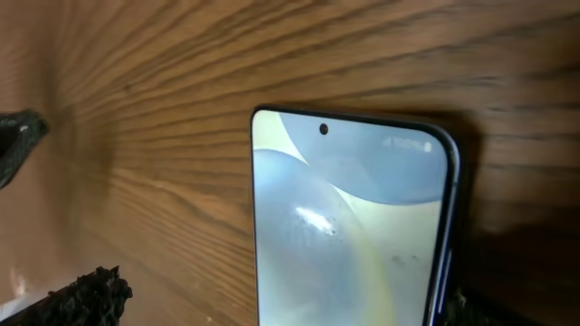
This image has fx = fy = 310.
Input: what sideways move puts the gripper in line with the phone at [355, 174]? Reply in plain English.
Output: Maybe 2 centimetres right.
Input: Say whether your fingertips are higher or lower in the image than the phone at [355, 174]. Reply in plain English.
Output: In the image, the fingertips appear lower than the phone at [355, 174].
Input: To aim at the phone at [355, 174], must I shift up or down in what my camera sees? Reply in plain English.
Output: It's up.
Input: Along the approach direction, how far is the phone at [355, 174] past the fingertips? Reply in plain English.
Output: 1 centimetre more.
